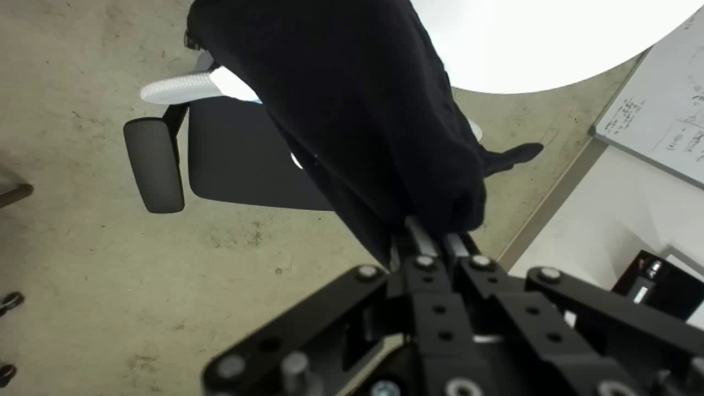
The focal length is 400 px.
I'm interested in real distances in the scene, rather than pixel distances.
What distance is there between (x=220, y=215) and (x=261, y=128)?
700 millimetres

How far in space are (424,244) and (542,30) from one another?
74.6 centimetres

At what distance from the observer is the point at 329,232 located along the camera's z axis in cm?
175.6

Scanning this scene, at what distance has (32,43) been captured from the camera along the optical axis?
124.1 centimetres

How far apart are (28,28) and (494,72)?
1355 millimetres

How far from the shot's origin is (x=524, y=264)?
1822 mm

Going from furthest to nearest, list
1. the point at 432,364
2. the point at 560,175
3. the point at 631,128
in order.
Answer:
the point at 560,175, the point at 631,128, the point at 432,364

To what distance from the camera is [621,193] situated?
1.511 metres

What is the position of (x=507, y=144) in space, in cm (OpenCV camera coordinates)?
(65.7, -22.5, 169.2)

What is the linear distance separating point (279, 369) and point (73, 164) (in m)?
1.669

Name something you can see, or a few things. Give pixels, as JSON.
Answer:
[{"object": "black garment", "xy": [341, 93]}]

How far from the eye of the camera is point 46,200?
4.864 feet

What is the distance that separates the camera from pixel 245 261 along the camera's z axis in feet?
5.766

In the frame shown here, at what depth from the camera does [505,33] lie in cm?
73.0

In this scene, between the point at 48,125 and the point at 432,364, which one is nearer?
the point at 432,364

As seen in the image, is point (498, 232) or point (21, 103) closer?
point (21, 103)

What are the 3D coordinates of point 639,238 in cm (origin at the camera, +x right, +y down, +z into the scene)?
(99.1, 14.0, 138.8)

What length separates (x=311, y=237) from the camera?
175.0 cm
